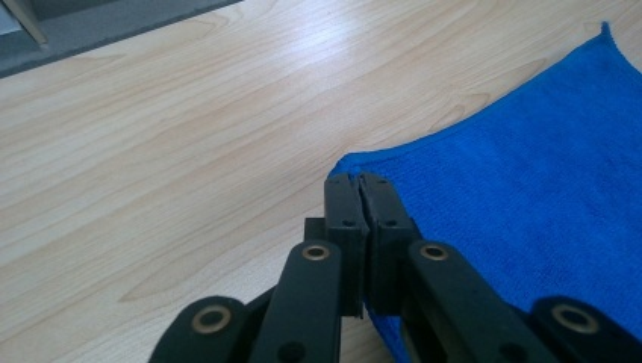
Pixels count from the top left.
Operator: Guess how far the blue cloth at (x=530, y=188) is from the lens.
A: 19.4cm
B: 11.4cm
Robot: A
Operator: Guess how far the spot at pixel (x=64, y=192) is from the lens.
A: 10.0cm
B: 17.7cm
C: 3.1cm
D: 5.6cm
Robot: B
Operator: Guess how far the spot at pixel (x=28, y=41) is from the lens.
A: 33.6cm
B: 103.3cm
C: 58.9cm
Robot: B
